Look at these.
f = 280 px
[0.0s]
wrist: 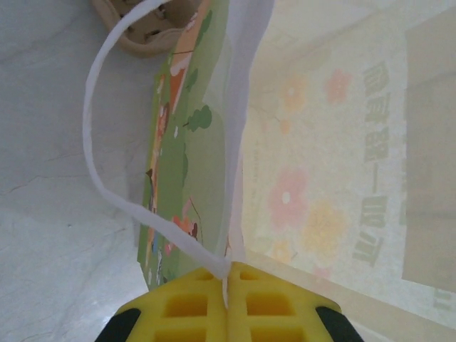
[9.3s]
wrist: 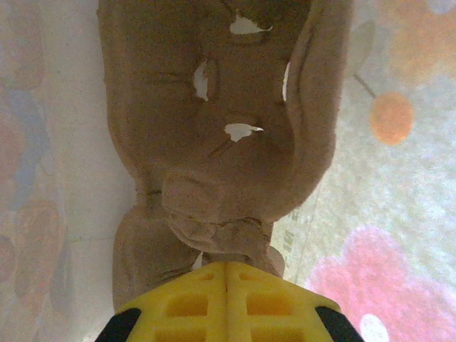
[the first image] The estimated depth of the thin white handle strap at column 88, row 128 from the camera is 30.2 cm.
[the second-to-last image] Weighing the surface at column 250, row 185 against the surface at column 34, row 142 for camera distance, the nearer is the surface at column 250, row 185.
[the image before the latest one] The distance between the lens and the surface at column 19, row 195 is 27.6 cm.
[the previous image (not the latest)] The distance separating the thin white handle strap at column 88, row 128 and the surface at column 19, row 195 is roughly 9.4 cm.
